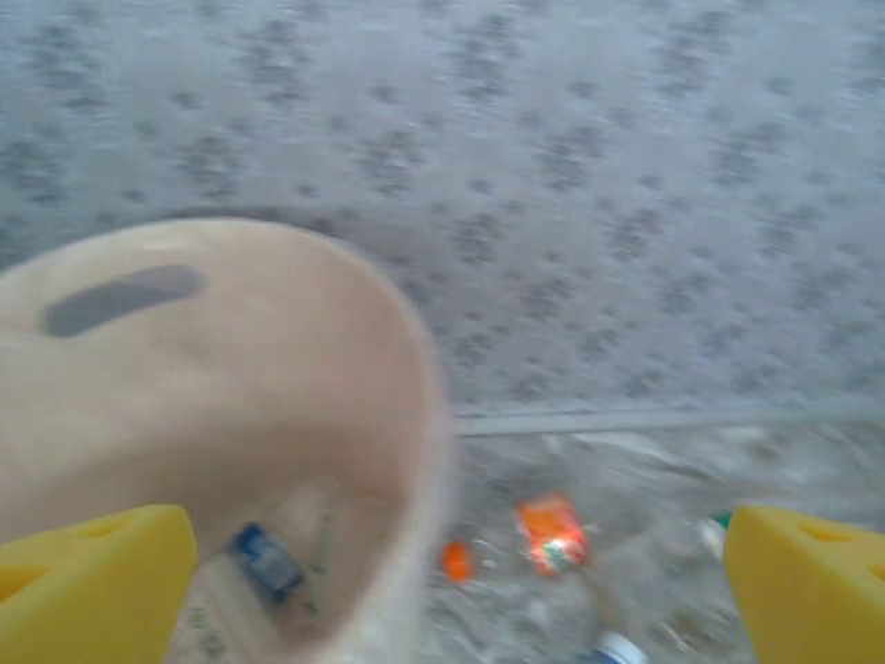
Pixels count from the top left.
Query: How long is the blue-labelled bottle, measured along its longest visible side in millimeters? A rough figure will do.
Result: The object referred to as the blue-labelled bottle is roughly 62 millimetres long.
